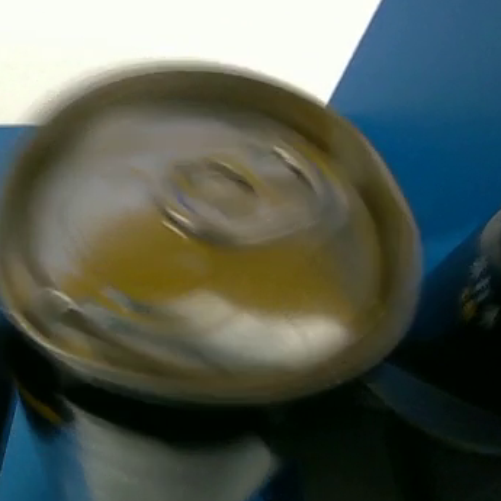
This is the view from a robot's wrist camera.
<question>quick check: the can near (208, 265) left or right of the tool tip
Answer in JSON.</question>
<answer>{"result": "right"}</answer>
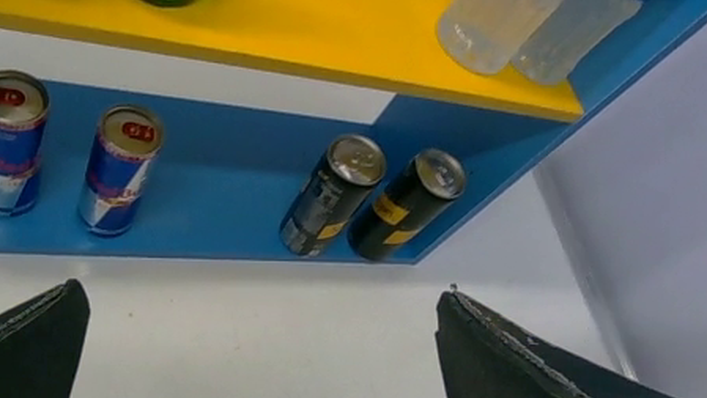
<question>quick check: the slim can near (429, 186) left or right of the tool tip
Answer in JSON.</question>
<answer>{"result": "right"}</answer>
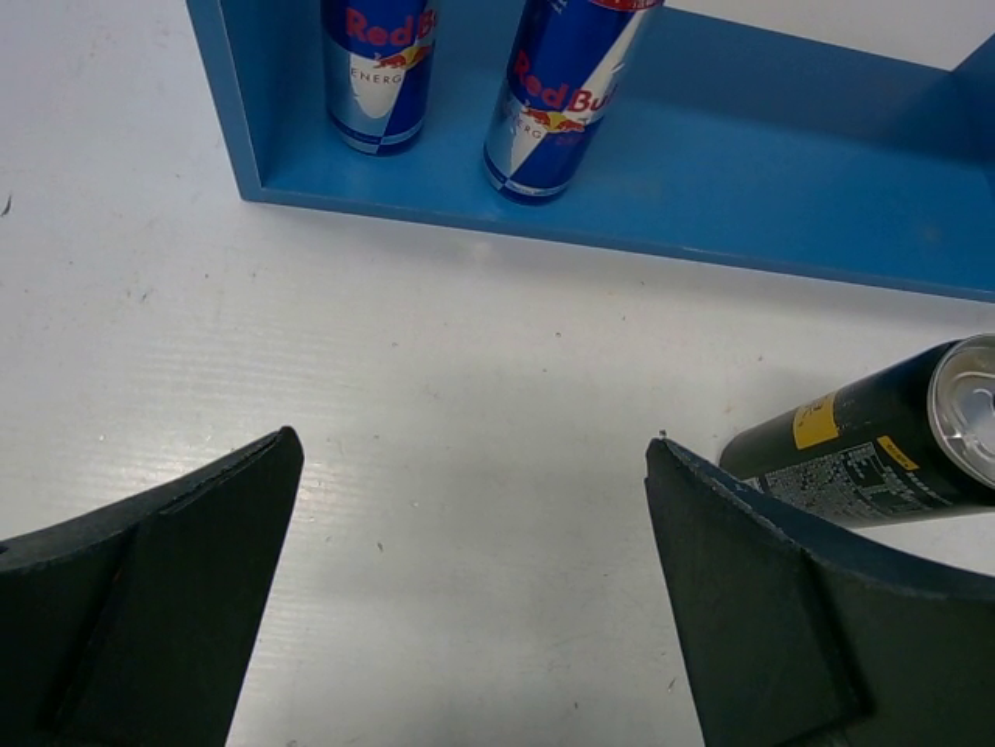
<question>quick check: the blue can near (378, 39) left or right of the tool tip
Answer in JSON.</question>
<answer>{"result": "left"}</answer>
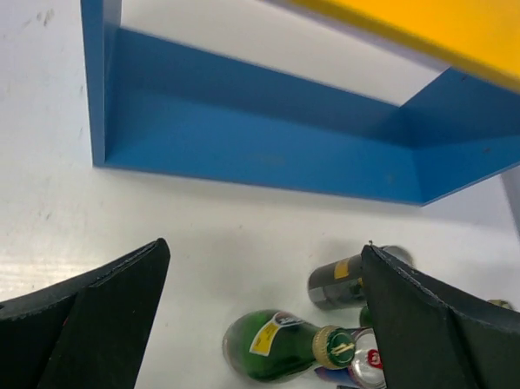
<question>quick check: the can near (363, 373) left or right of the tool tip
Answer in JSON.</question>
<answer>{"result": "right"}</answer>
